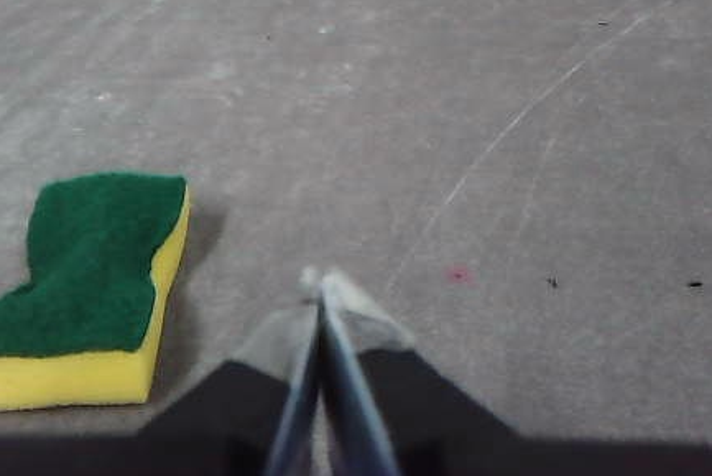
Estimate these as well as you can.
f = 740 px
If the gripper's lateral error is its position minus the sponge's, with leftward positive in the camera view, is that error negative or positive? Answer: Negative
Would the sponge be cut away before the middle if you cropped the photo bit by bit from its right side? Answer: No
